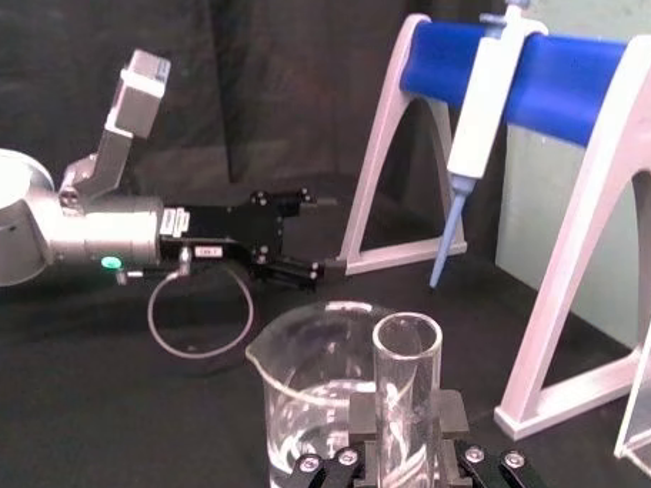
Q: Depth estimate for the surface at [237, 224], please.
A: 46.6 cm
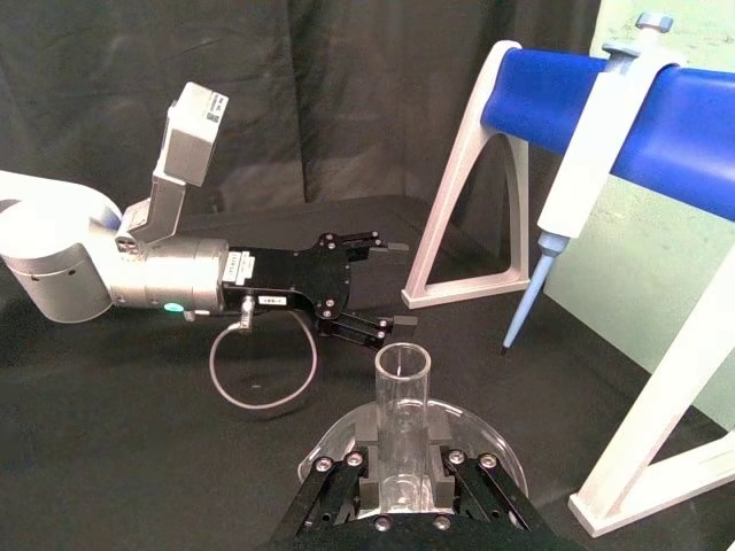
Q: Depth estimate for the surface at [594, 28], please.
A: 72.0 cm
